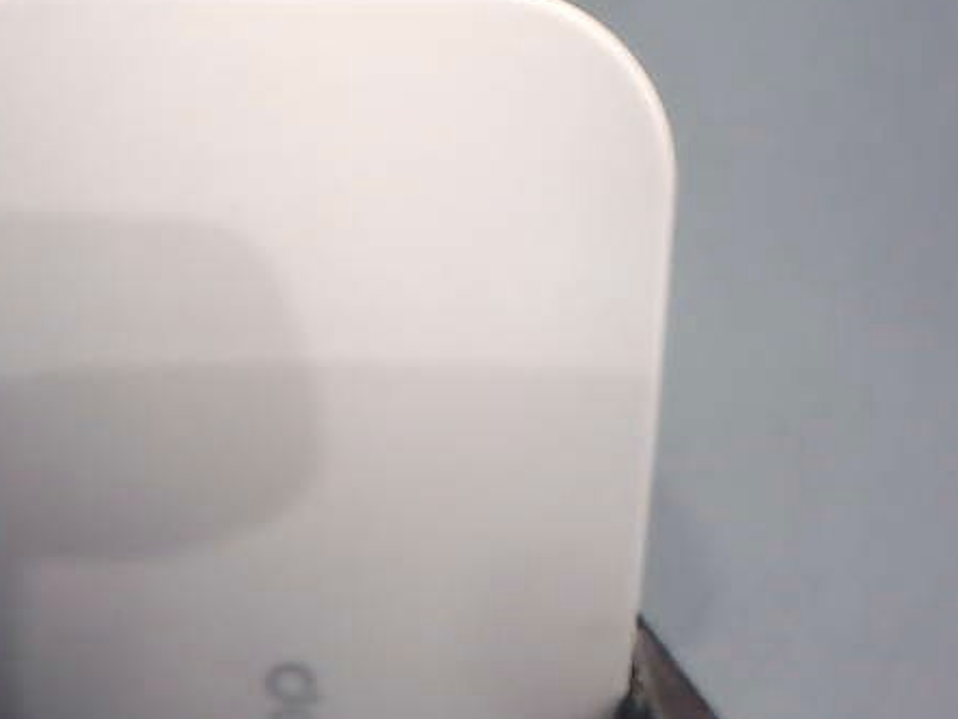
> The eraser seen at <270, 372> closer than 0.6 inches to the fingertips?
no
